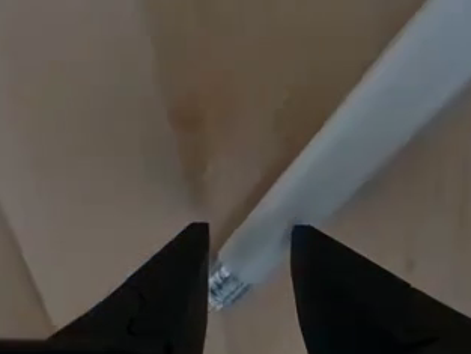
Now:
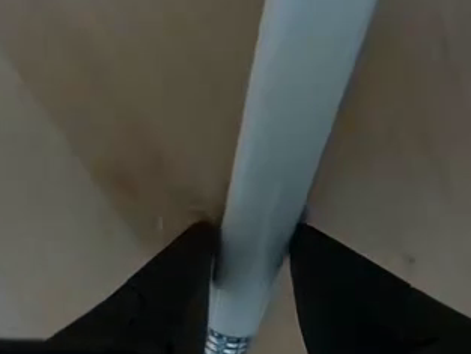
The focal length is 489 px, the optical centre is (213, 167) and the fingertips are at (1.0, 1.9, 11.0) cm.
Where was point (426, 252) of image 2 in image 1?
[420, 256]
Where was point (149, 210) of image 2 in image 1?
[207, 156]
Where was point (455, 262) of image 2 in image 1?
[439, 271]
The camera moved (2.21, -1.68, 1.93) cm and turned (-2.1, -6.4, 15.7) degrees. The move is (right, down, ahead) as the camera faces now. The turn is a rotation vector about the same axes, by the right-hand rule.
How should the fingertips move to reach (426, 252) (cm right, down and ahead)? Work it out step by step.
Match in image 1: (420, 256)
Lens distortion: small
Without the rotation = (420, 256) rotated by (2.1, 6.4, -15.7) degrees = (502, 172)
Parallax in y = 172 − 252 = -80 px
Pixels from centre = 172 − 167 = 5 px
Depth = (focal length × move down − pixels from centre × move ahead) ÷ parallax = (489 × (-1.68) − 5 × 1.93) ÷ (-80) = (-821.52 − 9.65) ÷ (-80) = -831.17 ÷ (-80) = 10.4 cm
Right of the camera = (x − centre x) × depth ÷ focal length = (426 − 213) × 10.4 ÷ 489 = 4.5 cm
Down from the camera = (y − centre y) × depth ÷ focal length = (252 − 167) × 10.4 ÷ 489 = 1.8 cm
Offset = (right, down, depth) − fingertips = (4.5, 1.8, 10.4) − (1.0, 1.9, 11.0) = (3.5, -0.1, -0.6) cm
If I closed now, would that point be between the fingertips? maybe
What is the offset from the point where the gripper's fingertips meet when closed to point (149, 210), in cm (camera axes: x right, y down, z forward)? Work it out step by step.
Match in image 1: (207, 156)
Lens distortion: small
Without the rotation = (207, 156) rotated by (2.1, 6.4, -15.7) degrees = (256, 133)
Parallax in x = 256 − 149 = 107 px
Pixels from centre = 256 − 213 = 43 px
Depth = (focal length × move right − pixels from centre × move ahead) ÷ parallax = (489 × 2.21 − 43 × 1.93) ÷ 107 = (1080.69 − 82.99) ÷ 107 = 997.7 ÷ 107 = 9.3 cm
Right of the camera = (x − centre x) × depth ÷ focal length = (149 − 213) × 9.3 ÷ 489 = -1.2 cm
Down from the camera = (y − centre y) × depth ÷ focal length = (210 − 167) × 9.3 ÷ 489 = 0.8 cm
Offset = (right, down, depth) − fingertips = (-1.2, 0.8, 9.3) − (1.0, 1.9, 11.0) = (-2.2, -1.1, -1.7) cm
If I closed now, would that point be between the fingertips? maybe
